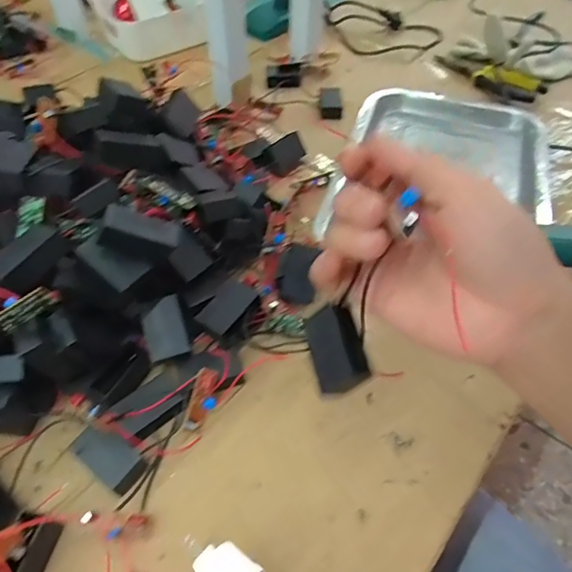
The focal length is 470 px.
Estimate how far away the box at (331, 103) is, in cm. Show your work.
Edge pixels: (330, 87), (330, 120)
Real size ≈ 4.1 cm
Size in pixels = 120 - 87 = 33 px
Distance = focal length × real size / size in pixels = 470 × 4.1 / 33 = 58.4 cm
